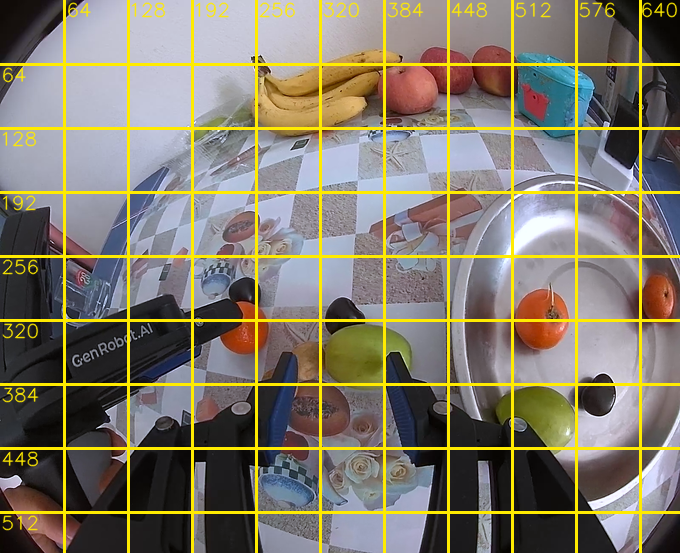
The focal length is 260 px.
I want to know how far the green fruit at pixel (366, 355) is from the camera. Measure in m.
0.137

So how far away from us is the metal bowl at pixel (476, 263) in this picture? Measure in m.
0.140

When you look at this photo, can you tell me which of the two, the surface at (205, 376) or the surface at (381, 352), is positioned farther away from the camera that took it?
surface at (205, 376)

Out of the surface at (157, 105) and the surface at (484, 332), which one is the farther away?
surface at (157, 105)

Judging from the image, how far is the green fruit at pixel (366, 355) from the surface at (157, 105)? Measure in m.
0.628

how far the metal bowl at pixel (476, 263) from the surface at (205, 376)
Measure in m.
0.236

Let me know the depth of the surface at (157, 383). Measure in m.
0.228

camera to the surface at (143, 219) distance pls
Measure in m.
0.394

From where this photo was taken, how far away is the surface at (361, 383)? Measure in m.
0.140

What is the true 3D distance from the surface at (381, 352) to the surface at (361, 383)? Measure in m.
0.022

